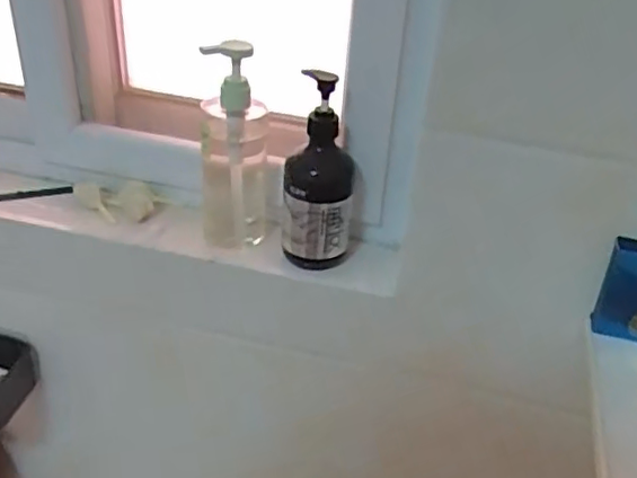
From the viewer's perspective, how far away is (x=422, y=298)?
708 mm

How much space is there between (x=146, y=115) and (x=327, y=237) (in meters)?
0.339

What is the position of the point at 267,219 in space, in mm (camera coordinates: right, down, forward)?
(-59, -23, 787)

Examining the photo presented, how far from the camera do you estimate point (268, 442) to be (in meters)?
0.962

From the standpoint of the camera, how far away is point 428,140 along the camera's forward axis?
1.905 ft

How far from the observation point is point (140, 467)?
1.061 metres

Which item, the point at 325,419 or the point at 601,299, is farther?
the point at 325,419

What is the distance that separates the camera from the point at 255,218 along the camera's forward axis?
2.566 feet

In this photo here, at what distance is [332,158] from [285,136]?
15.5 centimetres

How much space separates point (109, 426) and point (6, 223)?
14.74 inches

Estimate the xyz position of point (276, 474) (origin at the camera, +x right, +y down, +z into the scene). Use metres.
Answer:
(-0.062, 0.350, 1.004)

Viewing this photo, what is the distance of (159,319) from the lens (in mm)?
815

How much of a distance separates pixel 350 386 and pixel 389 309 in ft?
0.508

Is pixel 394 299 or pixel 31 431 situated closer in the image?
pixel 394 299

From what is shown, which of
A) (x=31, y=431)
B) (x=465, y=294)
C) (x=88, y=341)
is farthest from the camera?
(x=31, y=431)

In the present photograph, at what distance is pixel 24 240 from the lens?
802 mm

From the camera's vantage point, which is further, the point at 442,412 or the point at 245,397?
the point at 245,397

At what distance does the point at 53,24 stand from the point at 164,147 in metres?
0.210

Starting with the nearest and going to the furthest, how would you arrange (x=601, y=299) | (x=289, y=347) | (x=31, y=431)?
(x=601, y=299), (x=289, y=347), (x=31, y=431)

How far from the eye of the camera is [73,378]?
3.124ft

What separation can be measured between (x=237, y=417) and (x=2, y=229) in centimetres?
39.2

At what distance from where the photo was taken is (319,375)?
82.9cm

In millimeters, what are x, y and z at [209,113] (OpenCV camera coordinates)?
(-110, -127, 685)
